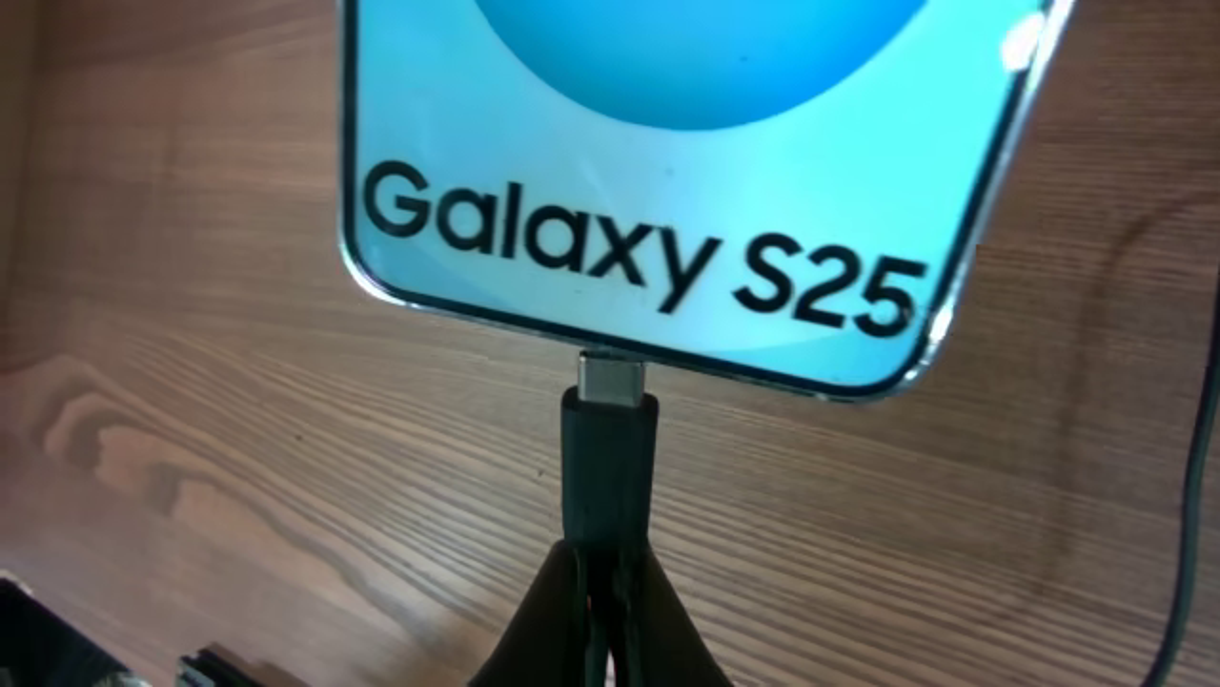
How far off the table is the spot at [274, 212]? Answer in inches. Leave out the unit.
0.0
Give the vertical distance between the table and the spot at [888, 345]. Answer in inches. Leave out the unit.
9.0
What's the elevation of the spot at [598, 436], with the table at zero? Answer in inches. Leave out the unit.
8.8
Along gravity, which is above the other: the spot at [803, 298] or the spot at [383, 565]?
spot at [803, 298]
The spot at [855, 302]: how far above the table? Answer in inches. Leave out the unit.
9.1
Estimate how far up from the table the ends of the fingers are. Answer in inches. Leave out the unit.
8.3
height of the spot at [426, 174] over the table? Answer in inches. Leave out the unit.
9.7
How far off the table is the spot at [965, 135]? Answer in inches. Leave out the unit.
9.2
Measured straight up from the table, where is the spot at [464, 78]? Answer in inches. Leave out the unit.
9.8
